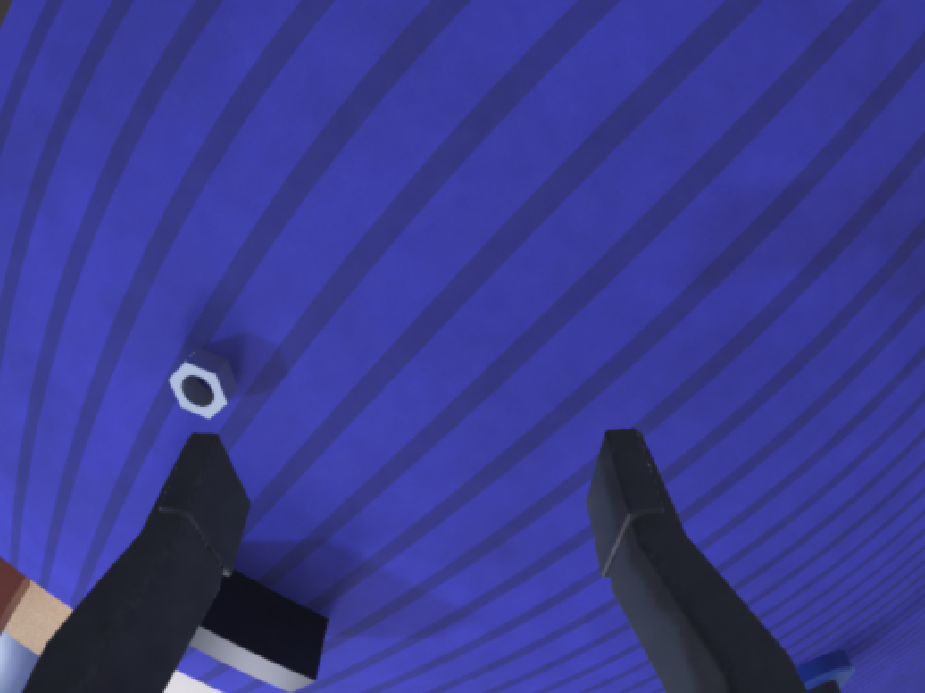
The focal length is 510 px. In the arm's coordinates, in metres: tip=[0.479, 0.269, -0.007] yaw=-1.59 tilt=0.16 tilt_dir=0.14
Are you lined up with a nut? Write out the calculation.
Nut: pixel (200, 393)
Spot straight below the gripper: (426, 345)
Offset right in the image ≈ -0.079 m
Offset up in the image ≈ -0.017 m
Image right, in the arm's axes = (cos(yaw), sin(yaw)) = (cos(-1.59), sin(-1.59)) = (-0.019, -1.000)
Image up, in the arm's axes = (-sin(yaw), cos(yaw)) = (1.000, -0.019)
Move = offset right × image right + offset up × image up = -0.079 × (-0.019, -1.000) + (-0.017) × (1.000, -0.019) = (-0.015, 0.079) m
Target = tip + move = (0.479, 0.269) + (-0.015, 0.079) = (0.464, 0.348) m
Distance to move = √((-0.015)² + 0.079²) = 0.080 m
Lined up (within 0.02 m)? 0.080 ≥ 0.02, so no
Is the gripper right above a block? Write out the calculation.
Block: pixel (263, 633)
Spot straight below the gripper: (426, 345)
Offset right in the image ≈ -0.081 m
Offset up in the image ≈ -0.138 m
Image right, in the arm's axes = (cos(yaw), sin(yaw)) = (cos(-1.59), sin(-1.59)) = (-0.019, -1.000)
Image up, in the arm's axes = (-sin(yaw), cos(yaw)) = (1.000, -0.019)
Move = offset right × image right + offset up × image up = -0.081 × (-0.019, -1.000) + (-0.138) × (1.000, -0.019) = (-0.136, 0.084) m
Target = tip + move = (0.479, 0.269) + (-0.136, 0.084) = (0.343, 0.353) m
Distance to move = √((-0.136)² + 0.084²) = 0.160 m
Lined up (within 0.02 m)? 0.160 ≥ 0.02, so no
